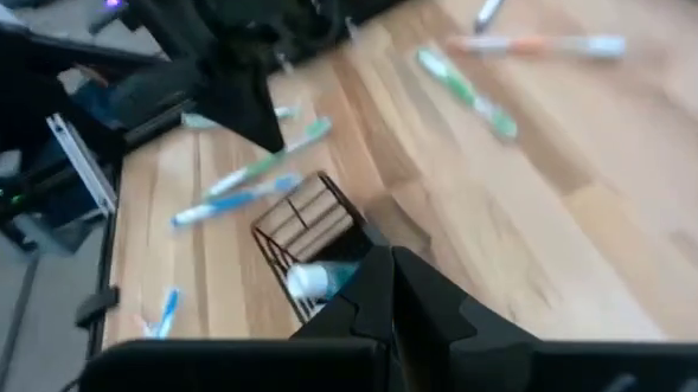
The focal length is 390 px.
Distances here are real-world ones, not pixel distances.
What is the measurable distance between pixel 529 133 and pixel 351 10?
322 millimetres

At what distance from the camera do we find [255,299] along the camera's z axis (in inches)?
15.30

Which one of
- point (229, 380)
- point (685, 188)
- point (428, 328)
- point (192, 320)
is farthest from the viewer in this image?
point (192, 320)

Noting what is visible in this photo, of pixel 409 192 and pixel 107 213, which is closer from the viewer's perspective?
pixel 409 192

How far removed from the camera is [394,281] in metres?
0.084

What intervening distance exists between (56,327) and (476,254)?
2053 millimetres

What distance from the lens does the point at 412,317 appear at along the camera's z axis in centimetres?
7.9

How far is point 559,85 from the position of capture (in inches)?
14.96

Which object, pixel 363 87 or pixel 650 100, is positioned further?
pixel 363 87

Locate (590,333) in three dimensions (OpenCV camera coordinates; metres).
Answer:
(0.171, 0.097, 0.267)

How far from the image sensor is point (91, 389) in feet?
0.119

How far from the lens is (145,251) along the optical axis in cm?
48.7

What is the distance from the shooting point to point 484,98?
406 millimetres

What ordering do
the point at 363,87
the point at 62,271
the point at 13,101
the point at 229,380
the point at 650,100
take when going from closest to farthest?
the point at 229,380 < the point at 650,100 < the point at 363,87 < the point at 13,101 < the point at 62,271

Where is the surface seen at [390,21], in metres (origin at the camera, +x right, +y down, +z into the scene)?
(0.058, -0.245, 0.539)

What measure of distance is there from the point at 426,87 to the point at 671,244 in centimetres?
27.9

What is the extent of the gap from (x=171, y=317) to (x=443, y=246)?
28.4 cm

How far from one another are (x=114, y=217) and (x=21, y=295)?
6.381ft

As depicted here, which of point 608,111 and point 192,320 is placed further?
point 192,320

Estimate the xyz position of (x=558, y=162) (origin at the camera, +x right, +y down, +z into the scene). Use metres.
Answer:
(0.188, -0.030, 0.340)

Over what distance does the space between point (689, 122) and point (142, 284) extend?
1.877 ft

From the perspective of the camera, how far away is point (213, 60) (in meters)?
0.276

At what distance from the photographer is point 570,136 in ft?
1.143
